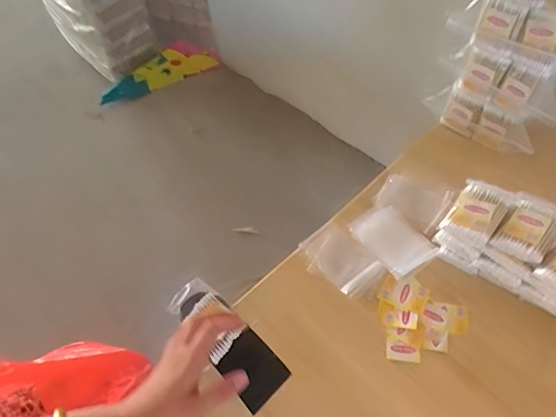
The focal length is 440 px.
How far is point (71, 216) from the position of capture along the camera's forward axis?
936 millimetres

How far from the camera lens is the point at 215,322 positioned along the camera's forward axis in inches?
18.52

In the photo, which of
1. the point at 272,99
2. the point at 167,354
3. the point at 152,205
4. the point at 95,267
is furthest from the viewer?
the point at 272,99

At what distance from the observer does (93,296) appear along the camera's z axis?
3.841ft

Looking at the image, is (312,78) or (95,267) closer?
(95,267)

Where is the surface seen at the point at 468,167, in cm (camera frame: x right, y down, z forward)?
(31.9, -6.9, 72.3)

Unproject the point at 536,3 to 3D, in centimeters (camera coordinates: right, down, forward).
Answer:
(31.2, -24.6, 51.6)

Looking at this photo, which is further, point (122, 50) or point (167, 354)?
point (122, 50)

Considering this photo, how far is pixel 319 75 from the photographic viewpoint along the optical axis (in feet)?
5.013

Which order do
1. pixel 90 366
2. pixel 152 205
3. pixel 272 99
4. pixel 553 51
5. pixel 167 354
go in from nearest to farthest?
pixel 167 354 < pixel 553 51 < pixel 90 366 < pixel 152 205 < pixel 272 99

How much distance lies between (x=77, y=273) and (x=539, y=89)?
41.29 inches

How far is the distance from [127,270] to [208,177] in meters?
0.444

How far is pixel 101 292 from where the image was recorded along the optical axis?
116.6 cm

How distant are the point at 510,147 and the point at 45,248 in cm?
96.5

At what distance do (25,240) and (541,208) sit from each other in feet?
3.232

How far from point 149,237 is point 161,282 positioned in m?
0.182

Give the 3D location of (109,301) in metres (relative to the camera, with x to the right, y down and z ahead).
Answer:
(-0.448, 0.248, 1.189)

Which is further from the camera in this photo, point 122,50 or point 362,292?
point 122,50

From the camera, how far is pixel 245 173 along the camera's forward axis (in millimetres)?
1454

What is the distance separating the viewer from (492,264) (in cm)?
51.5

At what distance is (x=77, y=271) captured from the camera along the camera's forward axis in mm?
1100

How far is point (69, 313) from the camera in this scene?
120.3 cm

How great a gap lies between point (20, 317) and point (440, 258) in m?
1.086
